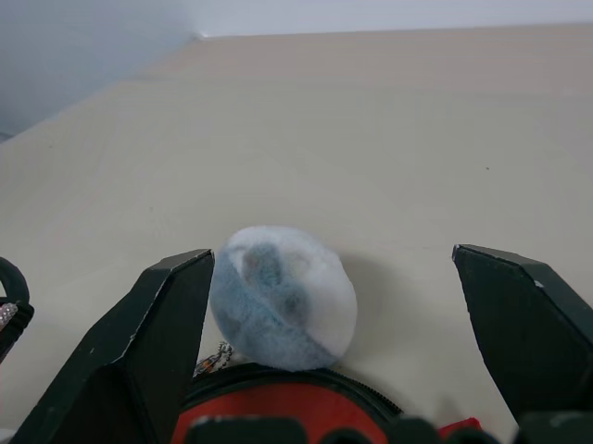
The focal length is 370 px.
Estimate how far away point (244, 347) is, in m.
0.16
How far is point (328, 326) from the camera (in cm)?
15.9
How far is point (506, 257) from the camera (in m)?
0.08
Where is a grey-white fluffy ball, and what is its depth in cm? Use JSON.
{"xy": [283, 296], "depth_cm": 15.3}
